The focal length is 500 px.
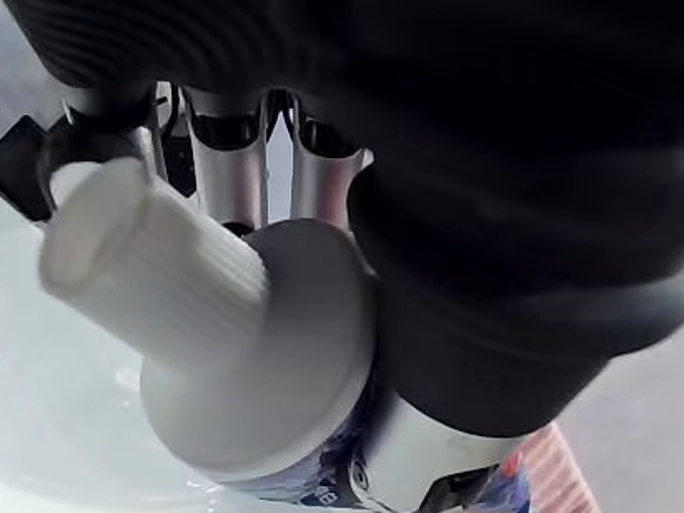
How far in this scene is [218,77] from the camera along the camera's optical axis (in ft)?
0.236

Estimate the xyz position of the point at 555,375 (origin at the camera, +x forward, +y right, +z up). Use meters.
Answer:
(0.068, 0.030, -0.017)

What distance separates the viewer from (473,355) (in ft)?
0.226

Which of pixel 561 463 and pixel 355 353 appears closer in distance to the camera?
pixel 355 353

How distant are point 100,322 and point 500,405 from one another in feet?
0.205

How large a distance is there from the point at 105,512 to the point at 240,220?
0.246m

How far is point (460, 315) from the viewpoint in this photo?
0.214 feet

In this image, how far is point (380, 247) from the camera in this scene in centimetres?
7.2

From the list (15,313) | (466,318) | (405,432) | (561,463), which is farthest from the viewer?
(561,463)

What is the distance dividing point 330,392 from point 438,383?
1.8 cm

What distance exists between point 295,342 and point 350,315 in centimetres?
1.1

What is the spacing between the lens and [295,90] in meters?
0.067

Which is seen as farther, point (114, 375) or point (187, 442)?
point (114, 375)

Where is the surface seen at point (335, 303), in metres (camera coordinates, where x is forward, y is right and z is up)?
(0.086, -0.001, -0.008)

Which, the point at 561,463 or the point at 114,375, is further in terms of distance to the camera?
the point at 561,463

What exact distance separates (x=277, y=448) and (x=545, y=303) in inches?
1.99

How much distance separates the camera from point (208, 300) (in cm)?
7.9

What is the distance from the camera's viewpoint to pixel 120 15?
6.5cm

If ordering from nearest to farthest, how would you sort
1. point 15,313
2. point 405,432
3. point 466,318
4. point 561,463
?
point 466,318, point 405,432, point 15,313, point 561,463

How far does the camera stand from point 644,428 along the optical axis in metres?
0.799

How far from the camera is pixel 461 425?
0.257 ft

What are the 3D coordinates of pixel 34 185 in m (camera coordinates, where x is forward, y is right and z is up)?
(0.287, -0.172, 0.039)
